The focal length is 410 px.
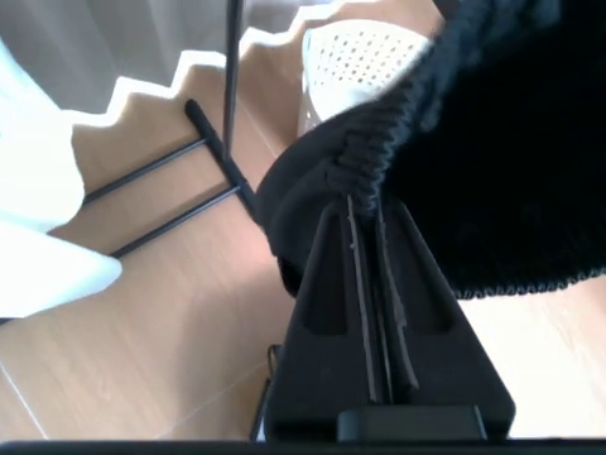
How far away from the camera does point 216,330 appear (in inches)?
45.32

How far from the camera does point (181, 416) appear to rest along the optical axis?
1083mm

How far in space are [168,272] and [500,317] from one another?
1.04 m

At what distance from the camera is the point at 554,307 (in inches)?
53.31

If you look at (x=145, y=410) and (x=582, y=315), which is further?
(x=582, y=315)

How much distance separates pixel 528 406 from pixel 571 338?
28.9 cm

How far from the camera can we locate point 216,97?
1272mm

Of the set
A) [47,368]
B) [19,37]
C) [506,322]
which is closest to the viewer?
[19,37]

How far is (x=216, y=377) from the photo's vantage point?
111.9cm

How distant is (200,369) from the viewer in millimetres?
1119

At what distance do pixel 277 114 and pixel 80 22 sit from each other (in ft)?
1.88

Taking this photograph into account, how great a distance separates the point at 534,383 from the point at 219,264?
106.0 centimetres

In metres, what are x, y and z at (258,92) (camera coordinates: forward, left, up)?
(1.301, 0.139, 0.422)

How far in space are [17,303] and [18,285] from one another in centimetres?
3.5

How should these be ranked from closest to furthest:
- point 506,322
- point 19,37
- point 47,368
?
1. point 19,37
2. point 47,368
3. point 506,322

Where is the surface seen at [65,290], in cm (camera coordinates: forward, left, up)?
(60.4, 33.5, -8.8)

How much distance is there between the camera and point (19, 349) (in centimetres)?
106.9

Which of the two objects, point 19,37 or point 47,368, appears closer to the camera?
point 19,37

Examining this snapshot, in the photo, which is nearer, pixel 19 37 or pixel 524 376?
pixel 19 37

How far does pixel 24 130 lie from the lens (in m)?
0.61

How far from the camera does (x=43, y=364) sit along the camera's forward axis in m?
1.07

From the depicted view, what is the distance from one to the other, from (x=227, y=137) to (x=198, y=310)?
1.567 ft

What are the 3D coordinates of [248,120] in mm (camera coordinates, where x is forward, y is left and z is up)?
(1270, 166, 327)
